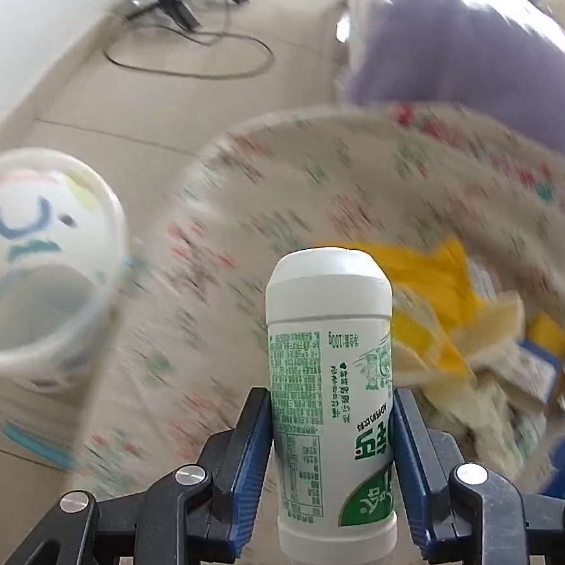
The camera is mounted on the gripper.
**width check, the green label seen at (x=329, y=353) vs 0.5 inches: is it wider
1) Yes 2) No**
1)

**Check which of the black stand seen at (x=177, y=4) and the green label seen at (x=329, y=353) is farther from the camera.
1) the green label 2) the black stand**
2)

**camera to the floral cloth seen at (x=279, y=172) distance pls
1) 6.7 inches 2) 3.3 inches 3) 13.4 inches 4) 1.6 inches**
3)

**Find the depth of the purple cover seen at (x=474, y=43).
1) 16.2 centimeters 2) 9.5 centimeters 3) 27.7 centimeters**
3)

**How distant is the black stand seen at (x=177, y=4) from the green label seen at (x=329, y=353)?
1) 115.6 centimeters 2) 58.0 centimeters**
1)

